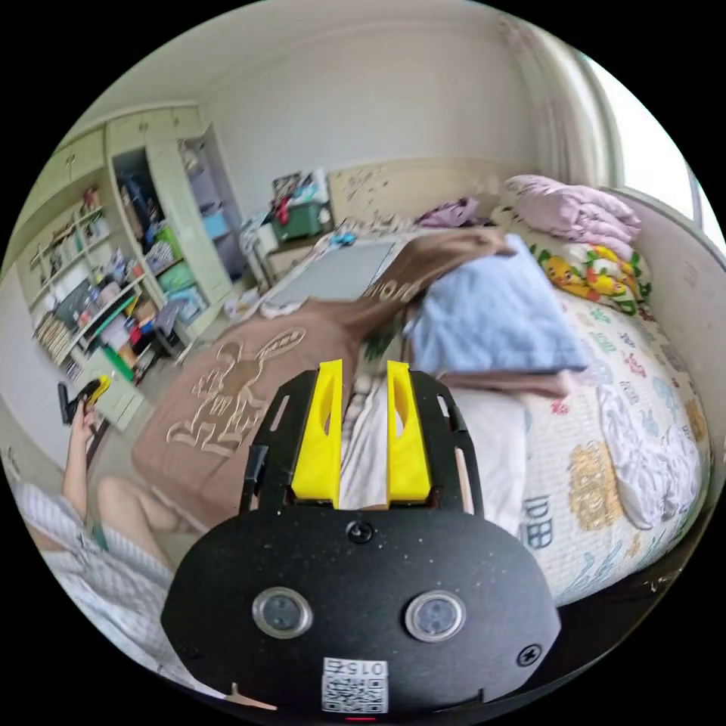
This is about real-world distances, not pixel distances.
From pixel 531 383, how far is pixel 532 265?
0.307 metres

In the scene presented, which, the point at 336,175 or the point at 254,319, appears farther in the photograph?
the point at 336,175

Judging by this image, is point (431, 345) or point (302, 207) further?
point (302, 207)

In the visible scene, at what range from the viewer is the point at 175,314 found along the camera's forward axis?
143.6 cm

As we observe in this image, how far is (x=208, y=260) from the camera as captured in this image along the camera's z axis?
6.763ft

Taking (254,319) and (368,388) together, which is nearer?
(368,388)

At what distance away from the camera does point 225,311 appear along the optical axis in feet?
7.158

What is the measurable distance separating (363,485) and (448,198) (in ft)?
7.850

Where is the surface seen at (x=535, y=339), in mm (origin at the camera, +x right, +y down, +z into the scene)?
(318, -50, 308)

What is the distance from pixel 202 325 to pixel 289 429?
9.387 feet

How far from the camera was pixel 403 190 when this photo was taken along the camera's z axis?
5.454 feet

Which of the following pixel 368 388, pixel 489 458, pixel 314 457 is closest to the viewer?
pixel 314 457

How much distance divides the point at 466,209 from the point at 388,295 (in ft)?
5.939

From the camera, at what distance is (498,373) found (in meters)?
0.351

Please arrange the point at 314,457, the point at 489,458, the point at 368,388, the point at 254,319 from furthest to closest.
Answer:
the point at 254,319 → the point at 368,388 → the point at 489,458 → the point at 314,457

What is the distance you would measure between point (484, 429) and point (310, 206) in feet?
7.499

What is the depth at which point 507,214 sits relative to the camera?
3.666 feet

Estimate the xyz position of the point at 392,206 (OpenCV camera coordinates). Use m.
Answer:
(0.338, -1.620, 1.781)

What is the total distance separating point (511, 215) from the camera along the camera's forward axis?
105.4 centimetres

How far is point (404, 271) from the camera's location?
20.19 inches

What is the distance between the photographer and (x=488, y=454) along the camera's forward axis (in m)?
0.320

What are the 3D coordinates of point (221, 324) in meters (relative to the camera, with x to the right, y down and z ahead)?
(-1.597, -0.496, 2.163)

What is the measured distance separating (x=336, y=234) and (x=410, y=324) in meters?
1.769
